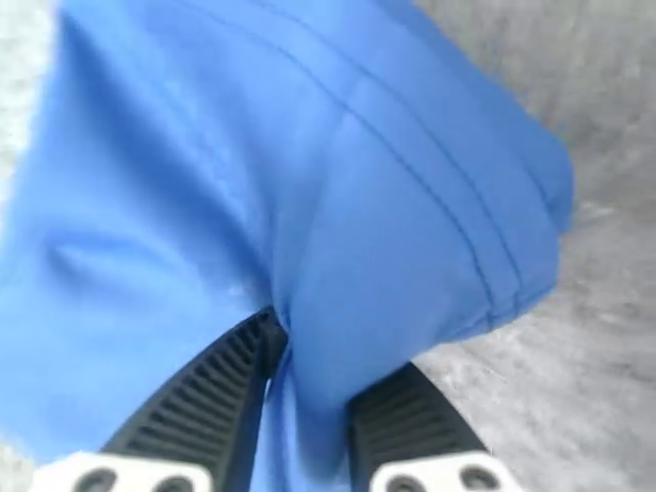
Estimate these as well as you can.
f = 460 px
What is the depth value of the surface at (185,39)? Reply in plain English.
Somewhere near 122 mm.

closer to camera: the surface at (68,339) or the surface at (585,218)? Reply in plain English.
I'd say the surface at (585,218).

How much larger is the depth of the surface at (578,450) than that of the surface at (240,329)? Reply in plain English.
28 mm farther.

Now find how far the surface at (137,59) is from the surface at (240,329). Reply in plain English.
Straight line: 78 mm.

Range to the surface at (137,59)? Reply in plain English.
Approximately 126 mm.

